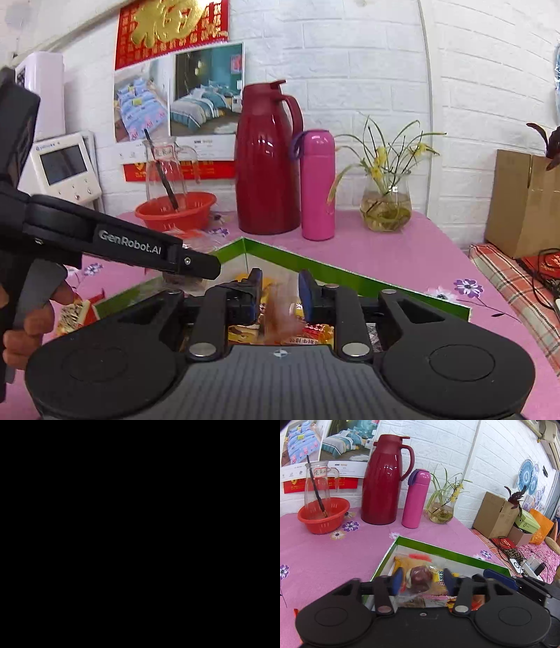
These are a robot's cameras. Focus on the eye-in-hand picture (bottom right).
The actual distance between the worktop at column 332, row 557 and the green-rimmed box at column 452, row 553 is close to 27.8 centimeters.
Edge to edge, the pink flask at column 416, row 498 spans 6.1 centimeters.
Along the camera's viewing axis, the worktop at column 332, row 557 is 25.3 centimeters out.
